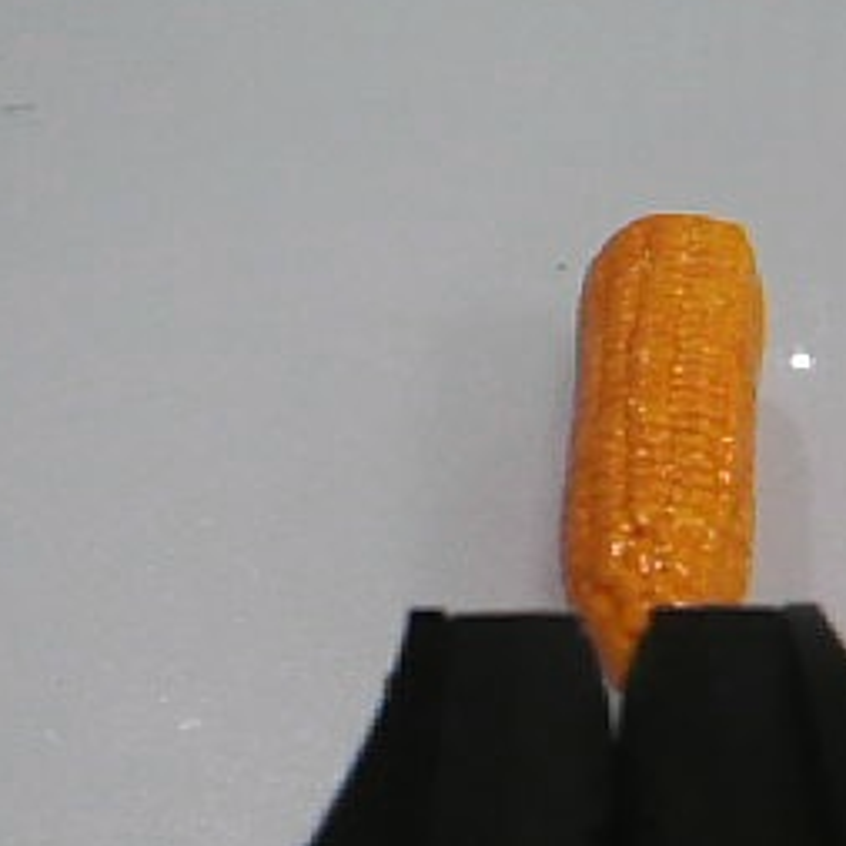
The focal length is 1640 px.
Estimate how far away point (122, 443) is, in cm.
38.9
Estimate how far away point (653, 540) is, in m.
0.307
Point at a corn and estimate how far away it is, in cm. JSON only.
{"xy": [667, 423], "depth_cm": 32.8}
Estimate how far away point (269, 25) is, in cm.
59.3
